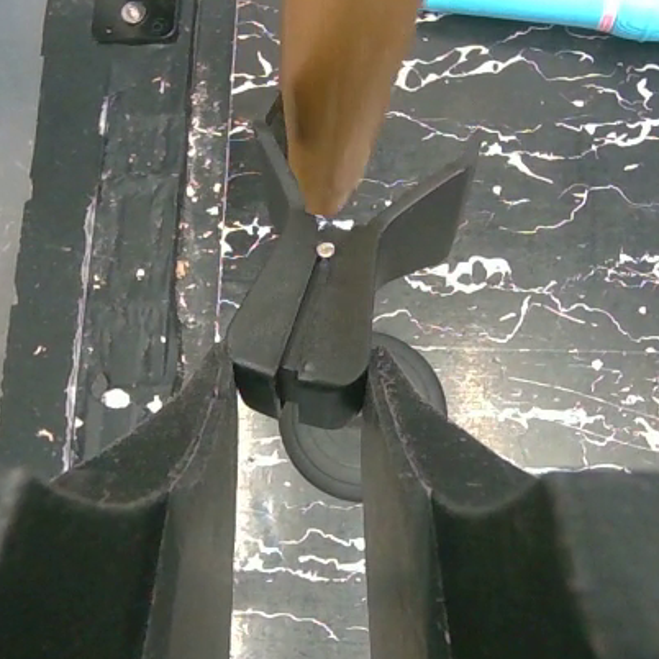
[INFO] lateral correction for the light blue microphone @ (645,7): right
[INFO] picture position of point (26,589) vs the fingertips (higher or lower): lower
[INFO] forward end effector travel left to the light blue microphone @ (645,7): 34.5 centimeters
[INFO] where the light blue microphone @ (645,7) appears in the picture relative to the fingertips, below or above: above
